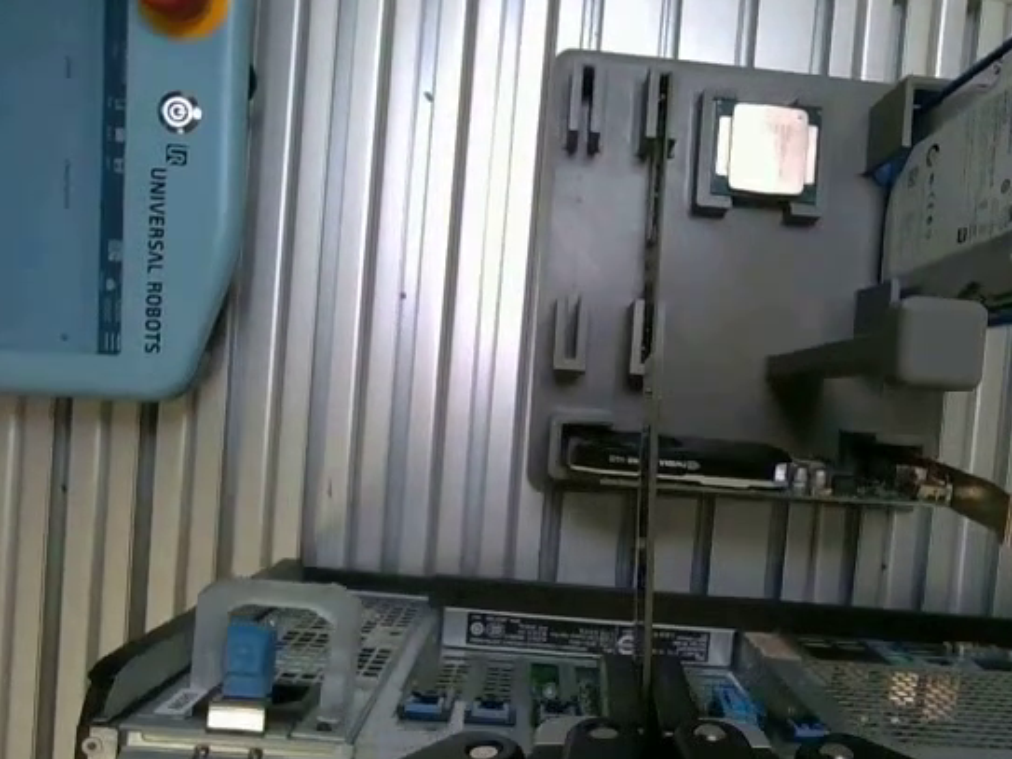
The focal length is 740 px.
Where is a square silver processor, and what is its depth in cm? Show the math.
Pixel: (765, 140)
Opposite edges: (718, 146), (815, 153)
Span in pixels = √((815 − 718)² + (153 − 146)²) = 97 px
True span ≈ 4.8 cm
Distance from the camera = focal length × true span ÷ span in pixels = 740 × 4.8 ÷ 97 = 36.6 cm
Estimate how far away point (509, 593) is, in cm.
35.8
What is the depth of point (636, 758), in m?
0.102
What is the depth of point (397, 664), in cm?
26.9
